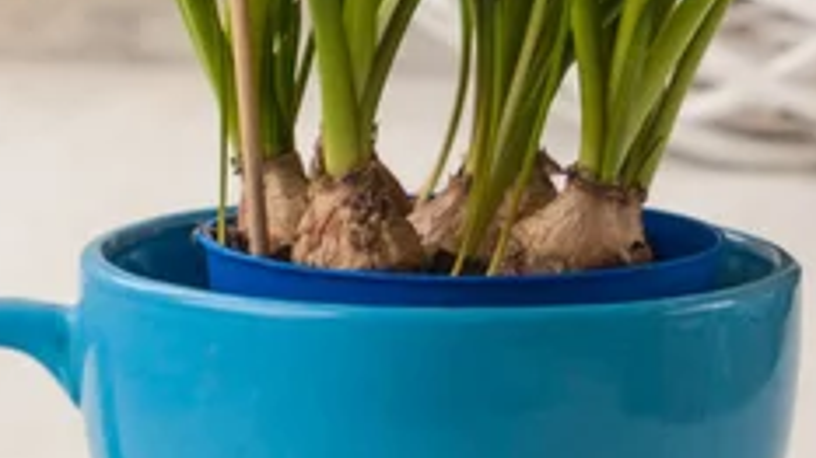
distance the blue mug rim seen at (411, 312) and the spot at pixel (208, 361)
Tell me briefly.
32 mm

Along the viewing direction, how far away is the blue mug rim seen at (411, 312)? Tell me briefly.
Roughly 680 mm.

How far is the spot at pixel (299, 375) from me, looking through this camera? Tell me briefly.
Estimated at 682 mm.

Could you work out the distance between the spot at pixel (548, 225) and the spot at pixel (222, 361)? Tell me briefly.
roughly 60 mm

